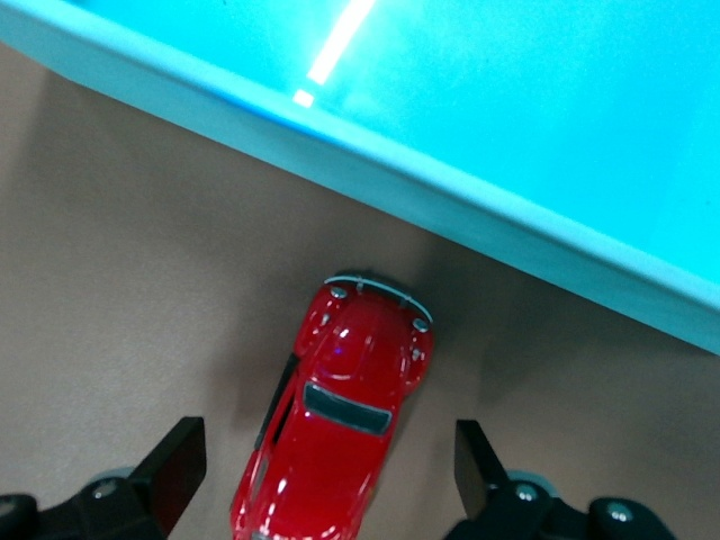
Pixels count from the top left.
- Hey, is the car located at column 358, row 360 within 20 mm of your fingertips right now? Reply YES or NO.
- NO
